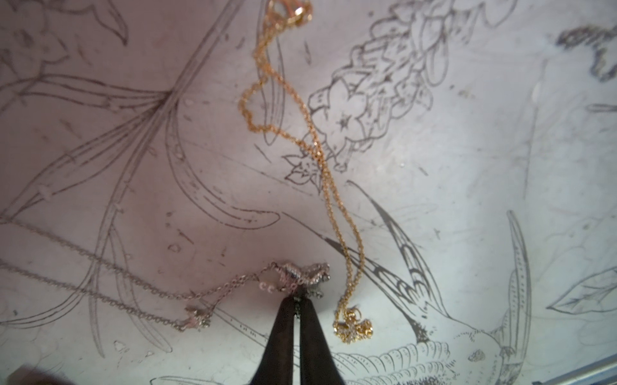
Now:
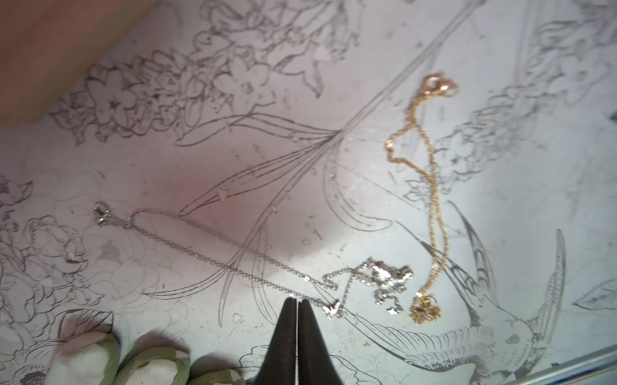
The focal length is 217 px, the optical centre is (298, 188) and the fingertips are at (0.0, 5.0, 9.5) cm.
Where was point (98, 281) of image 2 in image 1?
out of view
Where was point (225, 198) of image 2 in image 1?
[50, 197]
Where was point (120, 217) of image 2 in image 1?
out of view
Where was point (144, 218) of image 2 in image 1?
out of view
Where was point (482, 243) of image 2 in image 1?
[408, 235]
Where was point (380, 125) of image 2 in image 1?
[224, 79]
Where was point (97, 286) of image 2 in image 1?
out of view
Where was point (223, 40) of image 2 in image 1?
out of view
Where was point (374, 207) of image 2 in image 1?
[249, 196]
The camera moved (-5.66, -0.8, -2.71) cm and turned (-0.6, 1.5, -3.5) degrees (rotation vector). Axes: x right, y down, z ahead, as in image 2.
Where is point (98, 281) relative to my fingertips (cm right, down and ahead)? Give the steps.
Same point in image 1: out of view, so can't triangulate
Estimated depth ≈ 11.9 cm
Right of the camera ≈ -11.0 cm
Down from the camera ≈ 4.8 cm
Offset = (right, down, depth) − fingertips = (-11.0, 4.8, 11.9) − (0.0, 5.0, 9.5) = (-11.0, -0.2, 2.4) cm
Is that point where the fingertips would close? no
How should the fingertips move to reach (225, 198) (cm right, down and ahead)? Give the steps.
Same point in image 1: (50, 197)
Lens distortion: small
Without the rotation = (50, 197) rotated by (0.6, -1.5, 3.5) degrees = (36, 179)
Parallax in x = 36 − 225 = -189 px
Pixels from centre = 36 − 298 = -262 px
Depth = (focal length × move right − pixels from centre × move ahead) / parallax = (217 × (-5.66) − (-262) × (-2.71)) / (-189) = (-1228.22 − 710.02) / (-189) = -1938.24 / (-189) = 10.3 cm
Right of the camera = (x − centre x) × depth / focal length = (225 − 298) × 10.3 / 217 = -3.5 cm
Down from the camera = (y − centre y) × depth / focal length = (198 − 188) × 10.3 / 217 = 0.5 cm
Offset = (right, down, depth) − fingertips = (-3.5, 0.5, 10.3) − (0.0, 5.0, 9.5) = (-3.5, -4.5, 0.8) cm
Is that point where the fingertips would close? no
